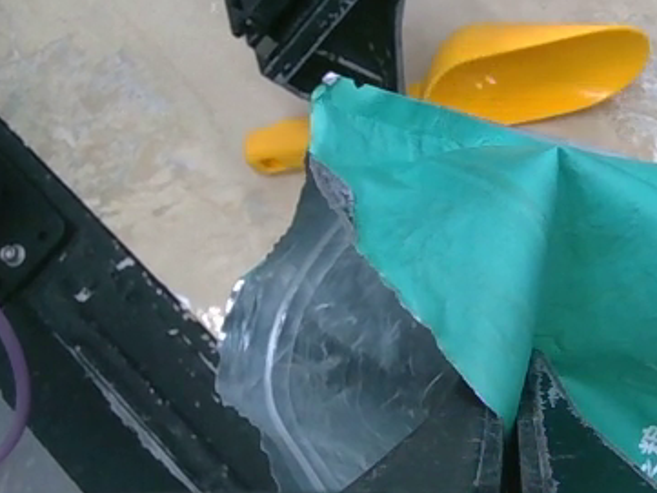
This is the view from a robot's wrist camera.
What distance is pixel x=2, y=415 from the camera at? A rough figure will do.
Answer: 51 cm
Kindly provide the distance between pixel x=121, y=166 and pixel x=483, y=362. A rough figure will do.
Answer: 45 cm
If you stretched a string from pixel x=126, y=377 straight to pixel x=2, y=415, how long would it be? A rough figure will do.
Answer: 8 cm
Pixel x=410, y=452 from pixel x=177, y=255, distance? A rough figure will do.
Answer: 42 cm
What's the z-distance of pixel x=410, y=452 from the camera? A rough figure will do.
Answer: 9 cm
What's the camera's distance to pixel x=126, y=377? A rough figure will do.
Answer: 49 cm
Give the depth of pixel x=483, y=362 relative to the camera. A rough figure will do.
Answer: 11 cm
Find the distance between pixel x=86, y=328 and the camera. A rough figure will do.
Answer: 51 cm
